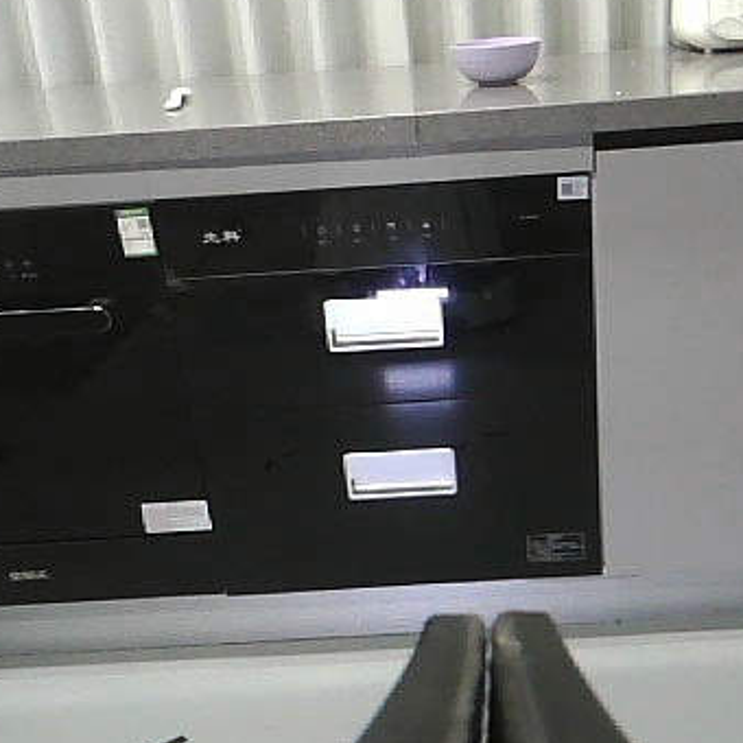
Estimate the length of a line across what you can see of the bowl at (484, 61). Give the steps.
True size ≈ 11.5 cm
Endpoints: (455, 61), (536, 61)
Size in pixels = 536 - 455 = 81 px
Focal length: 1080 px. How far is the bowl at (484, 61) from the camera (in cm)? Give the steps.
Distance from the camera = focal length × true size / size in pixels = 1080 × 11.5 / 81 = 153.3 cm
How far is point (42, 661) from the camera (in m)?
1.747
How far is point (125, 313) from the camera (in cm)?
149.9
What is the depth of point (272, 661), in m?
1.711
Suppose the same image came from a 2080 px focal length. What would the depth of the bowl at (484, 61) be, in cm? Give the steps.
Distance from the camera = focal length × true size / size in pixels = 2080 × 11.5 / 81 = 295.3 cm
